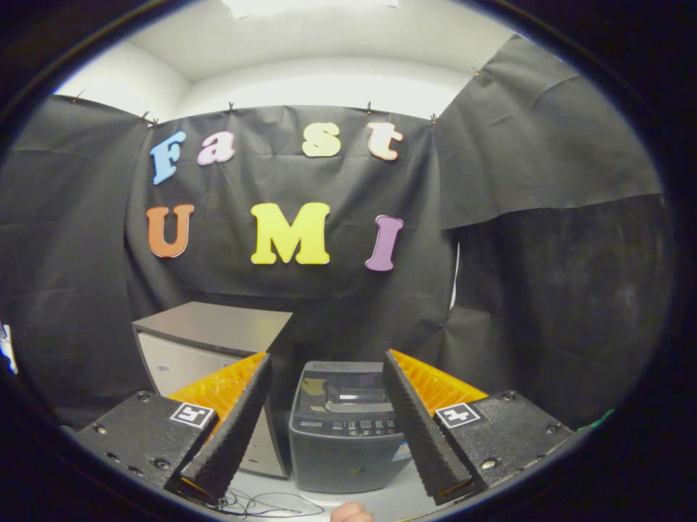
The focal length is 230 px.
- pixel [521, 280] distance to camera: 655 mm
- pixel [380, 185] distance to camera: 1064 mm
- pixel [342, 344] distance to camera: 1109 mm
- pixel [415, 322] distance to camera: 1059 mm
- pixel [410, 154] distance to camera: 1069 mm
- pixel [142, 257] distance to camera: 903 mm
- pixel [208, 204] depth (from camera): 960 mm
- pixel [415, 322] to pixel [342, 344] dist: 384 mm
